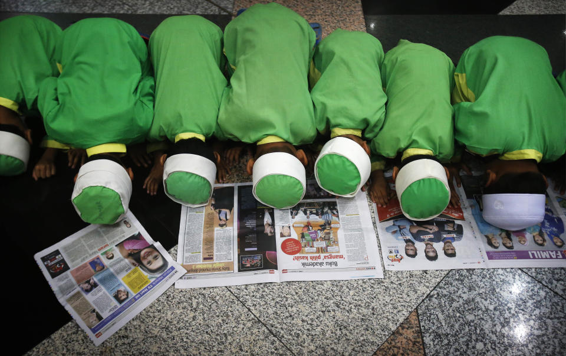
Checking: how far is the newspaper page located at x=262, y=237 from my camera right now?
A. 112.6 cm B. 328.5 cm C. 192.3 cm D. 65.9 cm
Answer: A
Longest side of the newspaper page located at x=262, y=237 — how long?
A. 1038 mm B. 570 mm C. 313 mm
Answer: B
